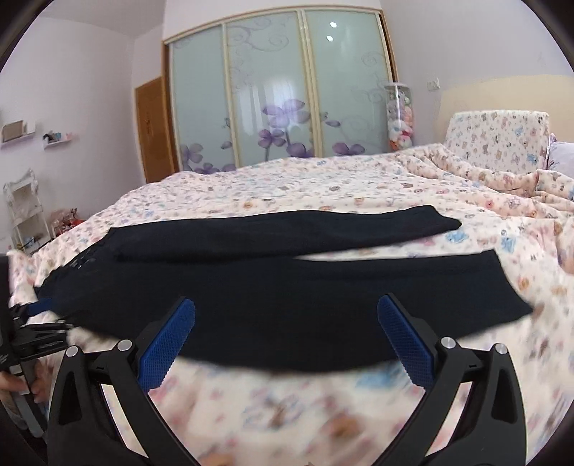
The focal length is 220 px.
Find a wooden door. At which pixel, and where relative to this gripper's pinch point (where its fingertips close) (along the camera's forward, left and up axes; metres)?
(151, 129), offset (2.474, 2.032, 1.598)

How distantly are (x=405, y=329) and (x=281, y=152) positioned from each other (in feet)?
7.447

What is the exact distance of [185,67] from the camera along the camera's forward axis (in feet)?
5.917

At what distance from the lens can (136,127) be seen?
2599 mm

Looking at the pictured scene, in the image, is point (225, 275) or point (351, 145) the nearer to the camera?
point (225, 275)

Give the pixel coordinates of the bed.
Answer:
[287, 186]

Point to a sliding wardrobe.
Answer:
(276, 93)

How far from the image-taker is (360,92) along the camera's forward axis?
71.38 inches

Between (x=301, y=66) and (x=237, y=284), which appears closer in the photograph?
(x=237, y=284)

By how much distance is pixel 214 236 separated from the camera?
40.7cm

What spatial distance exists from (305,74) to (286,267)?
2.223 metres

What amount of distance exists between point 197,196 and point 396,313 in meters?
0.889

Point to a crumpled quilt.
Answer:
(502,186)

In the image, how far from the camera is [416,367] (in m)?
0.063

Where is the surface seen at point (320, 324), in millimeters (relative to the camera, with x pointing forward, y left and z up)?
(212, -35, -94)

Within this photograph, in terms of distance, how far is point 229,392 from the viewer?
0.466 feet

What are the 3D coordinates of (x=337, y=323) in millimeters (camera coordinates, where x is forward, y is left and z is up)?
(208, -52, -92)

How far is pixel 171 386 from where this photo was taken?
0.142 m

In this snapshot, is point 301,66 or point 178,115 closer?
point 301,66

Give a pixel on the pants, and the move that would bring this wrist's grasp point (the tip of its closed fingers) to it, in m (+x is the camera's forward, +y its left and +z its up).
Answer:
(251,287), offset (0.152, 0.047, -0.034)

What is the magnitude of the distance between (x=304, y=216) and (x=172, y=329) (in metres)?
0.408

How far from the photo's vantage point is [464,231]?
318 millimetres

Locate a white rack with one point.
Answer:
(22, 212)
